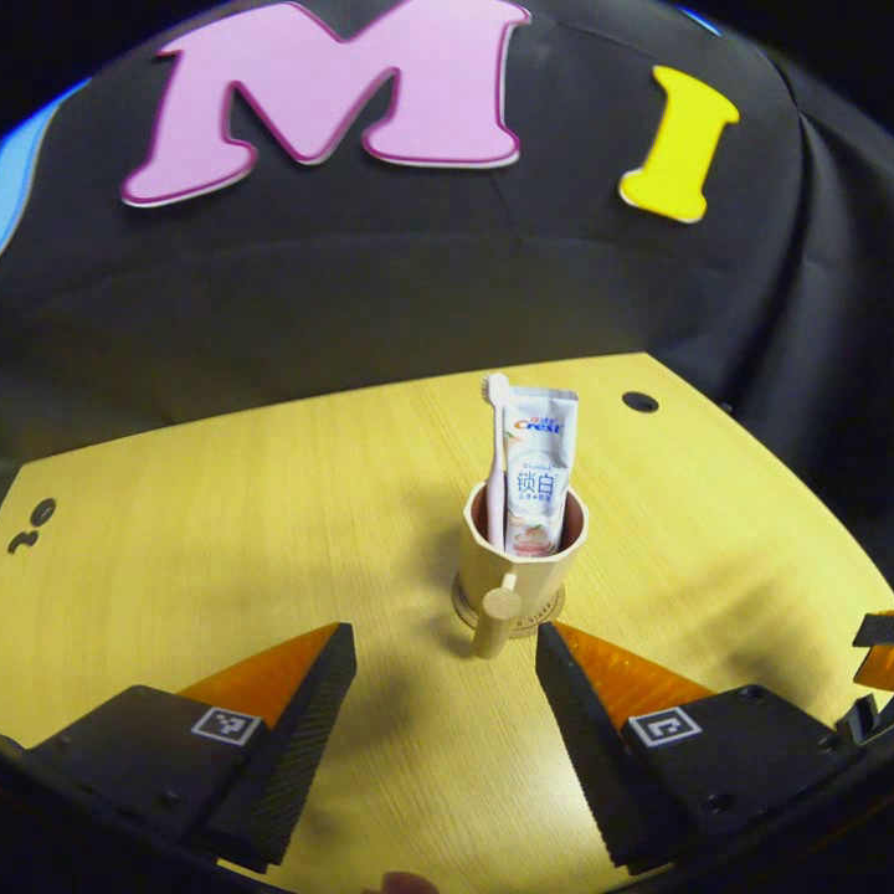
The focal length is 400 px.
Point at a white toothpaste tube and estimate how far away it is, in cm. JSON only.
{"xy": [540, 501], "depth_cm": 23.0}
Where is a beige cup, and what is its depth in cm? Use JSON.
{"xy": [484, 563], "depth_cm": 23.2}
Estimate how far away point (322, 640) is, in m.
0.124
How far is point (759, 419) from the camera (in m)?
0.651
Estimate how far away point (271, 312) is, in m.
0.347
